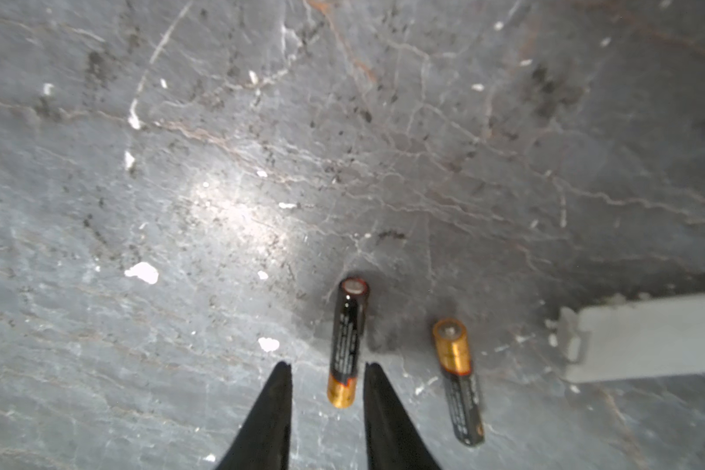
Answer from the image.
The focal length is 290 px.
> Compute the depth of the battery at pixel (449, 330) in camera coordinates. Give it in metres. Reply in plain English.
It's roughly 0.093 m from the lens.
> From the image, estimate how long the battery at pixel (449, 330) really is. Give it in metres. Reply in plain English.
0.043 m, roughly.
